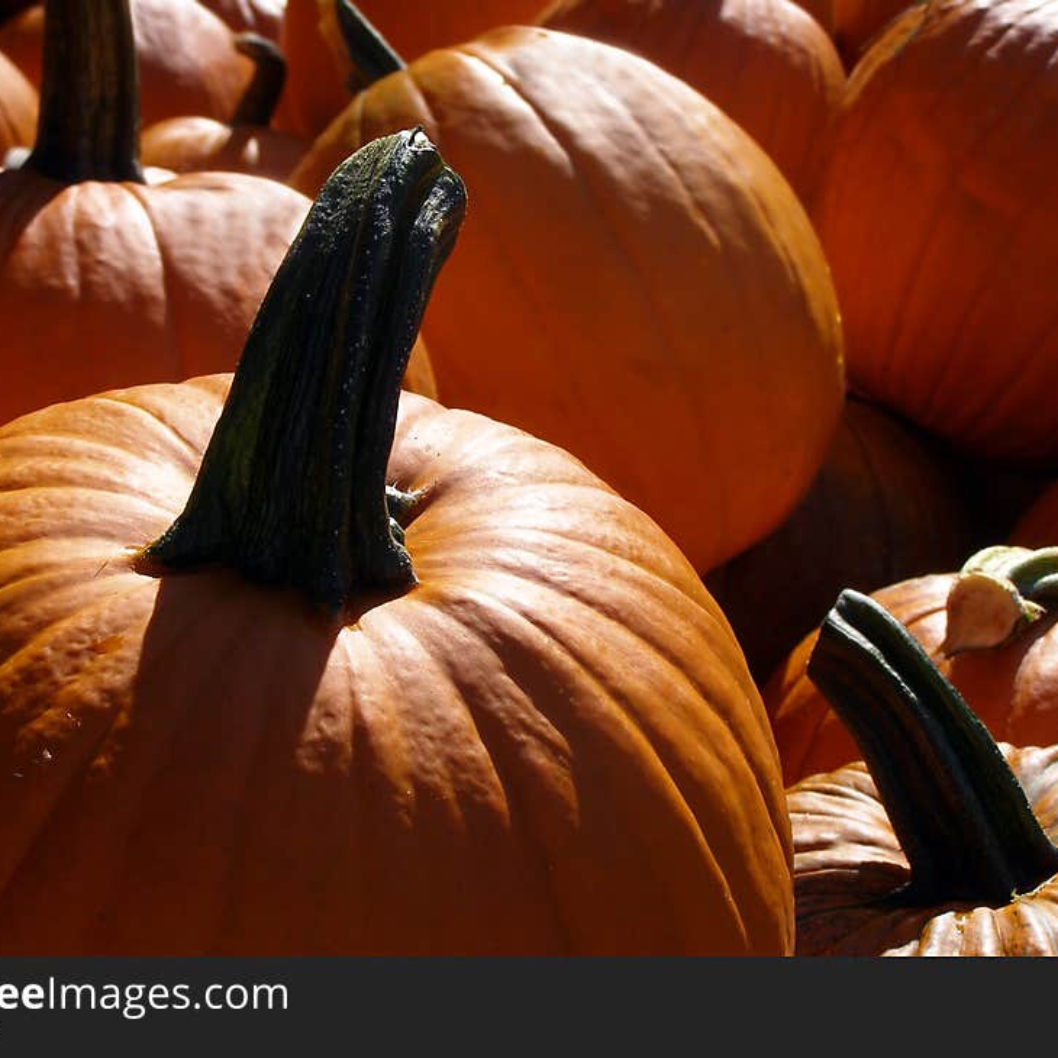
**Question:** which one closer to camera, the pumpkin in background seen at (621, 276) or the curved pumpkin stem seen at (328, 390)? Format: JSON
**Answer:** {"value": "curved pumpkin stem"}

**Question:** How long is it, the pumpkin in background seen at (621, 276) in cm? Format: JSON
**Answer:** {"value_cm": 23.8}

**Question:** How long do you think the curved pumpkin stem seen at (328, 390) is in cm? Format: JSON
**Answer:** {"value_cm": 13.6}

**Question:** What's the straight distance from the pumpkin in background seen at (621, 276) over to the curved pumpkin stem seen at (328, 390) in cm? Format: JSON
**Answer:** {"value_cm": 36.8}

